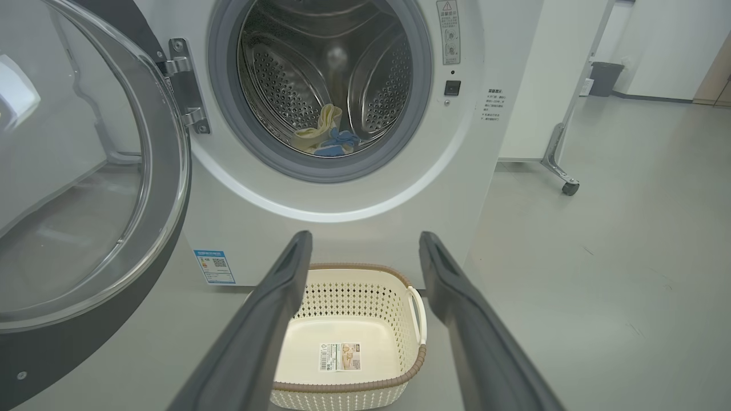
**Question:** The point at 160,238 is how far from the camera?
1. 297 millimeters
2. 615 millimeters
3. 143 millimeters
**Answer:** 1

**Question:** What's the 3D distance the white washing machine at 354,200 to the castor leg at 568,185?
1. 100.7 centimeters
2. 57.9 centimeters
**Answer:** 1

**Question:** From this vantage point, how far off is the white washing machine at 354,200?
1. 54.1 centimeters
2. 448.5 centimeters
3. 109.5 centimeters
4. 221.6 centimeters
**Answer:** 1

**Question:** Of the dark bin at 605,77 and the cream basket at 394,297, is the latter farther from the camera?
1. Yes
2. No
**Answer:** 2

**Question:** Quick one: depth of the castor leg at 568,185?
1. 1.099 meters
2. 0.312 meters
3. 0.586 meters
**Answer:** 1

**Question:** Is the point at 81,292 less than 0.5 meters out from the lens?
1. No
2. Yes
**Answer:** 2

